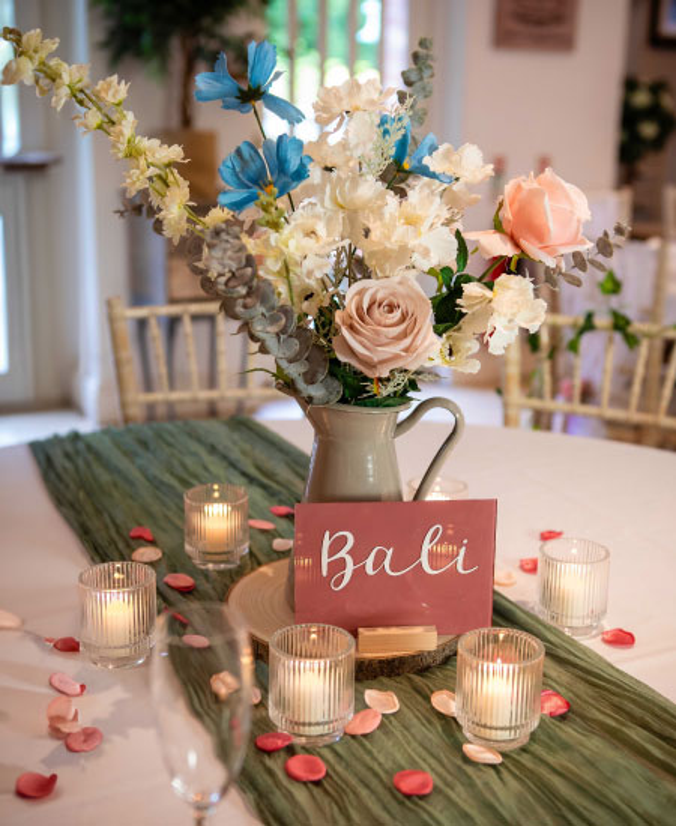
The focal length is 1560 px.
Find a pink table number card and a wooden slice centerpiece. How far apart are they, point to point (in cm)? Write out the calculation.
Pink table number card: at (395, 563), depth: about 136.9 cm
Wooden slice centerpiece: at (278, 613), depth: about 142.1 cm
Offset across the image: about 11.6 cm
Depth offset = 142.1 - 136.9 = 5.2 cm
Distance = sqrt(offset across the image^2 + depth offset^2) = sqrt(11.6^2 + 5.2^2) = 12.7 cm
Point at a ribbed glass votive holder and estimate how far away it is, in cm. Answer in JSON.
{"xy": [311, 682], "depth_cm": 124.0}
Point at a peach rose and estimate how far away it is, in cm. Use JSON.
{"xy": [538, 220], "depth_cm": 128.6}
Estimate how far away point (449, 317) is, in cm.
134.6
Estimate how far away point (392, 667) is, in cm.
135.3
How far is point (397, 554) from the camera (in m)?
1.368
